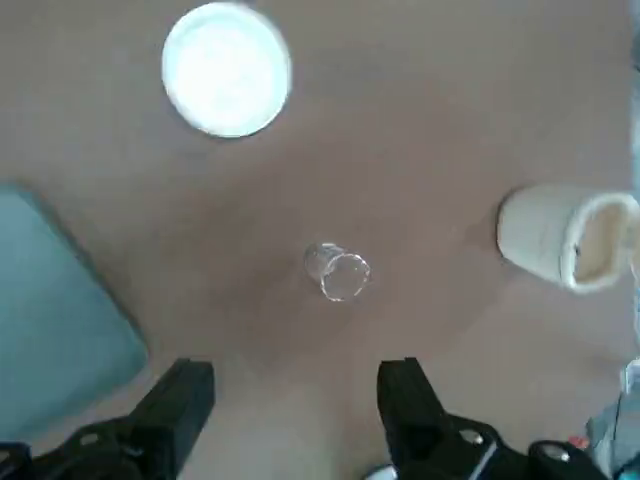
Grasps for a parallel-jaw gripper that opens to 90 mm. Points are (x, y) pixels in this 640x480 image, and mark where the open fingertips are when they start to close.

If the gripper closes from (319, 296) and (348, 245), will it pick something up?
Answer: Yes

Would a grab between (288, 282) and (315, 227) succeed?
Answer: No

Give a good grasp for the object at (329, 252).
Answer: [[309, 294], [347, 238]]

